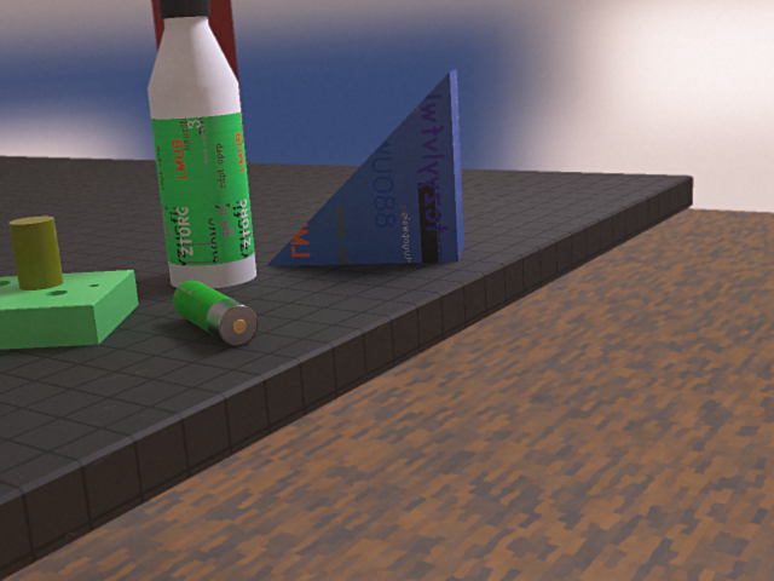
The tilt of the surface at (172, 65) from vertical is 23 degrees.
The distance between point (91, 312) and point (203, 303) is 6cm.
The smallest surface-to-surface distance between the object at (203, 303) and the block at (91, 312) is 3cm.
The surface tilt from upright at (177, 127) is 0 degrees.
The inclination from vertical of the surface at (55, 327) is 0 degrees.
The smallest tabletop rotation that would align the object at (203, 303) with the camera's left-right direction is 60 degrees.
